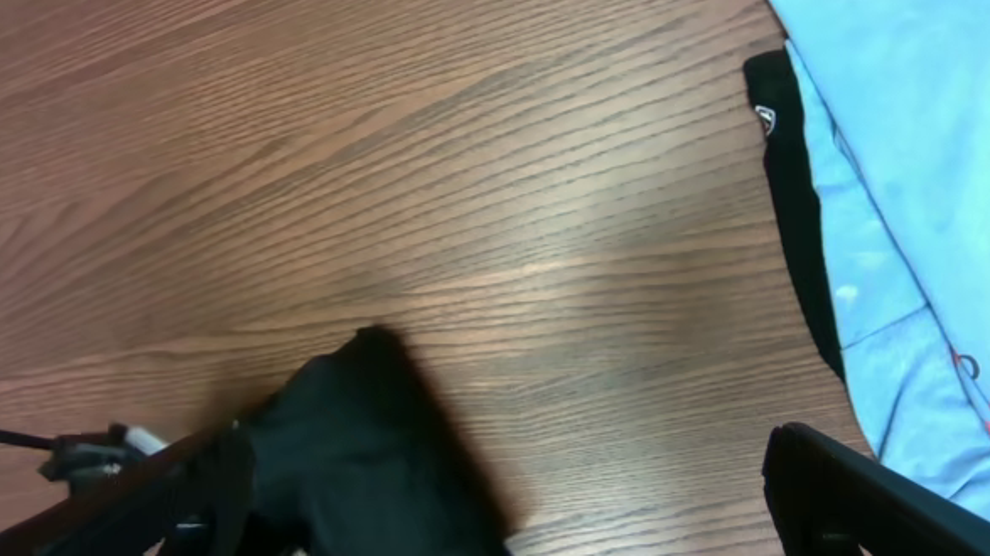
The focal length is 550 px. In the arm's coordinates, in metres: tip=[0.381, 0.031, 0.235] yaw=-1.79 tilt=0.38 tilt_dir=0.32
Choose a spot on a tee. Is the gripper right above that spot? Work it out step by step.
Tee: pixel (935, 118)
Spot straight below the gripper: (589, 266)
Offset right in the image ≈ 0.168 m
Offset up in the image ≈ 0.082 m
Image right, in the arm's axes = (cos(yaw), sin(yaw)) = (cos(-1.79), sin(-1.79)) = (-0.217, -0.976)
Image up, in the arm's axes = (-sin(yaw), cos(yaw)) = (0.976, -0.217)
Move = offset right × image right + offset up × image up = 0.168 × (-0.217, -0.976) + 0.082 × (0.976, -0.217) = (0.044, -0.182) m
Goal = tip + move = (0.381, 0.031) + (0.044, -0.182) = (0.425, -0.151) m
Length of the move = √(0.044² + (-0.182)²) = 0.187 m
Lined up (within 0.02 m)? 0.187 ≥ 0.02, so no
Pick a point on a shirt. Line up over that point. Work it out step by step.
Shirt: pixel (370, 445)
Spot straight below the gripper: (589, 266)
Offset right in the image ≈ -0.132 m
Offset up in the image ≈ -0.113 m
Image right, in the arm's axes = (cos(yaw), sin(yaw)) = (cos(-1.79), sin(-1.79)) = (-0.217, -0.976)
Image up, in the arm's axes = (-sin(yaw), cos(yaw)) = (0.976, -0.217)
Move = offset right × image right + offset up × image up = -0.132 × (-0.217, -0.976) + (-0.113) × (0.976, -0.217) = (-0.082, 0.153) m
Goal = tip + move = (0.381, 0.031) + (-0.082, 0.153) = (0.299, 0.184) m
Length of the move = √((-0.082)² + 0.153²) = 0.174 m
Lined up already (within 0.02 m)? 0.174 ≥ 0.02, so no
